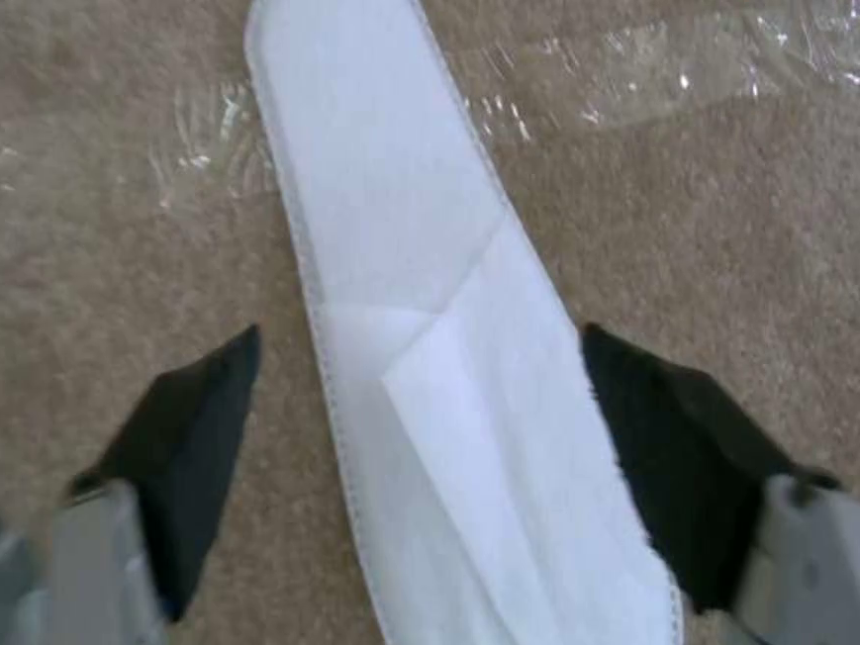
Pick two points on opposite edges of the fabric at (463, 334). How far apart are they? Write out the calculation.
Actual span ≈ 10.0 cm
Edge pixels: (324, 378), (560, 304)
Span in pixels = √((560 − 324)² + (378 − 304)²) = 247 px
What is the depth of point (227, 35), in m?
0.207
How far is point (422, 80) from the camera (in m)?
0.215
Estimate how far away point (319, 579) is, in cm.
16.5
